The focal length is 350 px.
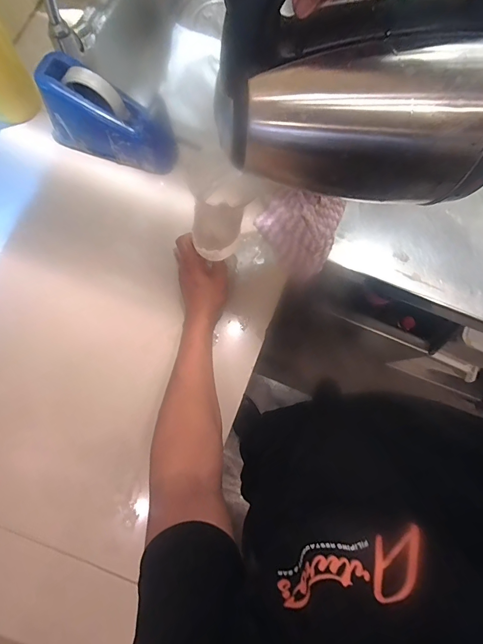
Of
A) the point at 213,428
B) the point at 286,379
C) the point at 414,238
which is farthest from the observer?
the point at 286,379

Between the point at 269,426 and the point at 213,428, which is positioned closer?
the point at 213,428

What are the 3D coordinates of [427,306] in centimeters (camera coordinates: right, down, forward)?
(31.2, -2.5, 59.4)

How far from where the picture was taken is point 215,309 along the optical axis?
1.600 feet

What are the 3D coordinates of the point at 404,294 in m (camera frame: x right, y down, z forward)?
(0.273, -0.047, 0.592)

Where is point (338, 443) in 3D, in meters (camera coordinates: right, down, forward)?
(0.342, 0.433, 1.249)

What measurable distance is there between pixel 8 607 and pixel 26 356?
0.322 m

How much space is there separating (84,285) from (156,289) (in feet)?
0.362

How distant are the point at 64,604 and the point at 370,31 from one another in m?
0.684

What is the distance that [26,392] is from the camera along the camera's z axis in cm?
50.2

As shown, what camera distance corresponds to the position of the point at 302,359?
4.198ft

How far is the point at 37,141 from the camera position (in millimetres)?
579

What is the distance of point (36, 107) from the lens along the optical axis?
0.558 m

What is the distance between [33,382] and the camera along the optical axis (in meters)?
0.505

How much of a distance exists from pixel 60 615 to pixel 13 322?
398 mm

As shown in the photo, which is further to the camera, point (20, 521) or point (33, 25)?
point (33, 25)

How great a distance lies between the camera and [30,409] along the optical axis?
501 millimetres

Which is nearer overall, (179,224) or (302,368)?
(179,224)

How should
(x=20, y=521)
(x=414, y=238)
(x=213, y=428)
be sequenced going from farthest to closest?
1. (x=414, y=238)
2. (x=20, y=521)
3. (x=213, y=428)

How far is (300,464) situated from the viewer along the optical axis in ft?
3.986

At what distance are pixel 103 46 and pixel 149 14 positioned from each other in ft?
0.416

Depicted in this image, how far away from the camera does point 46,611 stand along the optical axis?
1.467ft

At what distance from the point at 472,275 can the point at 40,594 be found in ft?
2.583
